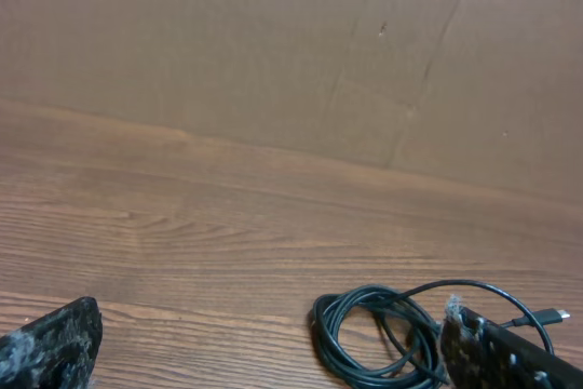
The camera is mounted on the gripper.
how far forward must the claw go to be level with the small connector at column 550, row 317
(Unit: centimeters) Estimated 14.2 centimeters.
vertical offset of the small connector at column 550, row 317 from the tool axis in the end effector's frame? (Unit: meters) Move 0.143 meters down.
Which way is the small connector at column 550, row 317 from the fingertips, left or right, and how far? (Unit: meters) 0.225 meters to the right, approximately.
